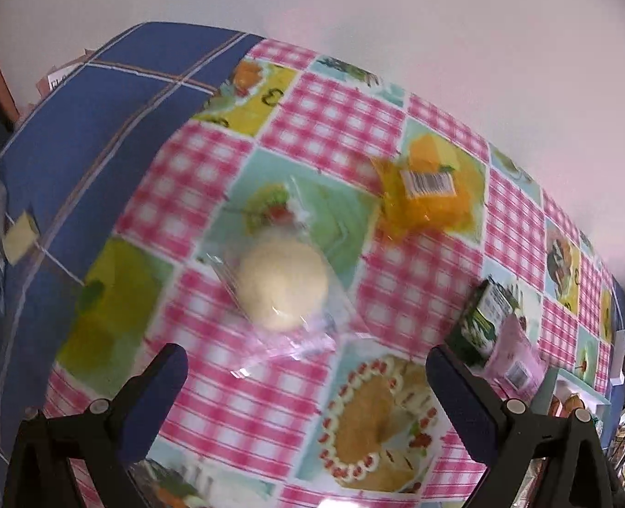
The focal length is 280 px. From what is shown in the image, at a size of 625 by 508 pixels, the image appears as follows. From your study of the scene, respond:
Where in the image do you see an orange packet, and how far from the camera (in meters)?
(430,200), 0.205 meters

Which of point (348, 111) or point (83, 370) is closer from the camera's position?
point (83, 370)

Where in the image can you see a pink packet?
(513, 359)

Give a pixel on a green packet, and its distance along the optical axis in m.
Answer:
(483,322), 0.203 m

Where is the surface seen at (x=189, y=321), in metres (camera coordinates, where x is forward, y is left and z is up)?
(0.178, 0.085, -0.046)

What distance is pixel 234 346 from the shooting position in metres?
0.180

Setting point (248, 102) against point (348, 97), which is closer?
point (248, 102)

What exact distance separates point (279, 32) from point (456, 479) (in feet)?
1.788

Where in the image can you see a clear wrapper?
(281, 283)

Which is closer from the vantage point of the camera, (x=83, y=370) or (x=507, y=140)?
(x=83, y=370)

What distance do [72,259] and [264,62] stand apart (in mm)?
285

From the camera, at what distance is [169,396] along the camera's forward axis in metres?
0.081

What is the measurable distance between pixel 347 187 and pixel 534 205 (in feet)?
0.949

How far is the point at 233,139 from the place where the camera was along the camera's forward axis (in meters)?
0.235

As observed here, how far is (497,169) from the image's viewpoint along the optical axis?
298 millimetres

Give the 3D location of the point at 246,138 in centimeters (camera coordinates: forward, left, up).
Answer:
(23.8, 6.0, 10.6)

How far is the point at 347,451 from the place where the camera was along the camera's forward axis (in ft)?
0.559

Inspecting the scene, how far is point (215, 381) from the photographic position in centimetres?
16.9

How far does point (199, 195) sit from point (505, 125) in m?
0.374

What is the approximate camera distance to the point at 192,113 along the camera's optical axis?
9.31 inches

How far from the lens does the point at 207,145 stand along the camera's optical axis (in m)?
0.226
